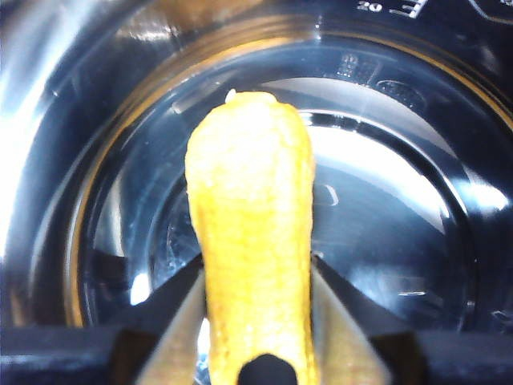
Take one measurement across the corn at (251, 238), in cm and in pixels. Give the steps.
True size ≈ 3.3 cm
Edge pixels: (198, 239), (310, 237)
Size in the image = sqrt((310 - 198)^2 + (239 - 237)^2) = 112 px
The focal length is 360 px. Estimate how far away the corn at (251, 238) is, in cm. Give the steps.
Distance = focal length * true size / size in the image = 360 * 3.3 / 112 = 10.6 cm
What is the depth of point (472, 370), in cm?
5.4
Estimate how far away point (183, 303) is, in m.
0.09
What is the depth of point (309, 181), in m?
0.10
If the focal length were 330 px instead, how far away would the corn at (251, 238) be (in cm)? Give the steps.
Distance = focal length * true size / size in the image = 330 * 3.3 / 112 = 9.7 cm
